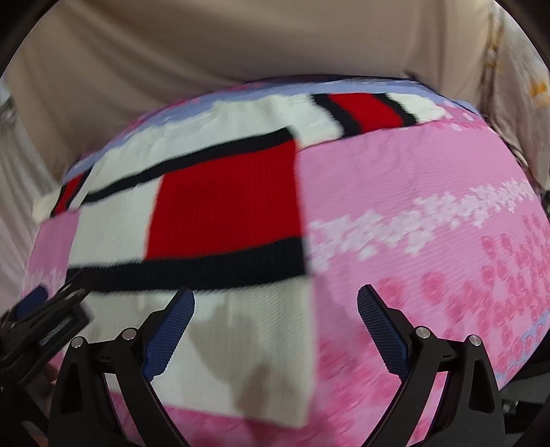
1. What is the depth value of the spot at pixel <224, 64> (mm)? Return JSON.
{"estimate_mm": 408}
2. please estimate depth for the spot at pixel <191, 143>
In mm, please. Return JSON.
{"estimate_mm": 338}
3. closer one? the spot at pixel <224, 227> / the spot at pixel <161, 317>
Return JSON.
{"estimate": "spot at pixel <161, 317>"}
4. Work out how far the spot at pixel <224, 107> is from the camera's viewpoint. In mm, please. Return JSON.
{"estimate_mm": 398}
